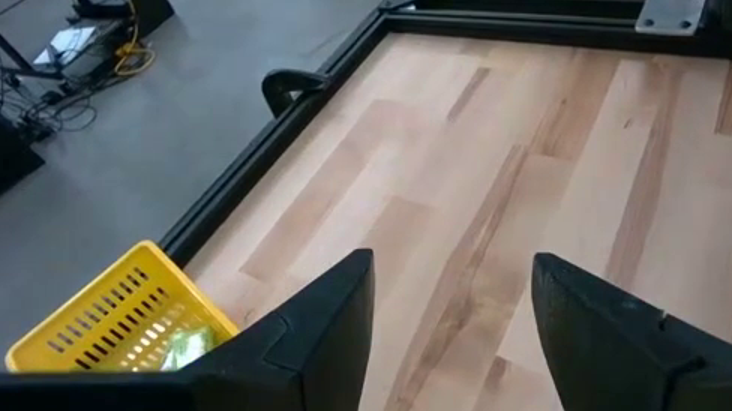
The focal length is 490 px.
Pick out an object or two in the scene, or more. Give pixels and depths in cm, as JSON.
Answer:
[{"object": "yellow tray", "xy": [120, 317], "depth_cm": 40.1}]

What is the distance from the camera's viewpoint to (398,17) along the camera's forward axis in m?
0.637

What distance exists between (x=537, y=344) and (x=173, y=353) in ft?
0.836

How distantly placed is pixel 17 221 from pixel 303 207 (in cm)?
212.0

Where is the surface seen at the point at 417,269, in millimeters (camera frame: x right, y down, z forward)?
(41, 50, 382)

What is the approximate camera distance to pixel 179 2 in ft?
10.499

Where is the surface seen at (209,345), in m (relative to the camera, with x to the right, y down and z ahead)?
(-0.109, 0.098, 0.355)

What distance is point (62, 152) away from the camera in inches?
93.54

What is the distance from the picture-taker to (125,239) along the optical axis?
1813 millimetres

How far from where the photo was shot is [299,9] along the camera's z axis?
2.650 m

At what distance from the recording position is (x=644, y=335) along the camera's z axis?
0.065 m

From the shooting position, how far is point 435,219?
0.410 meters

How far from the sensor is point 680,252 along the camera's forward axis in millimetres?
324

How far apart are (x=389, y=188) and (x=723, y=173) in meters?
0.278

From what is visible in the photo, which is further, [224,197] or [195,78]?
[195,78]

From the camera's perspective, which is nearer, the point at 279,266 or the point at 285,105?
the point at 279,266

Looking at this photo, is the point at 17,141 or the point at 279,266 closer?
the point at 279,266

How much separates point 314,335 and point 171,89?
2.663 metres
